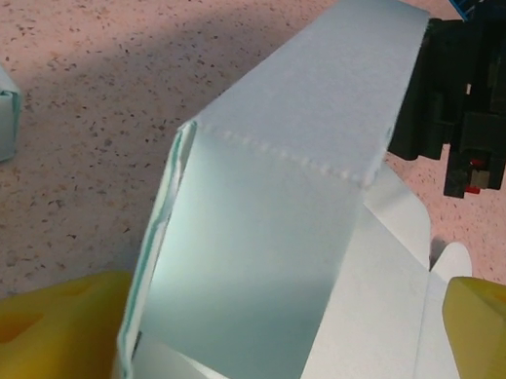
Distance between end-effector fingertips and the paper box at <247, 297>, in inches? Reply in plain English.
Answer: approx 1.1 inches
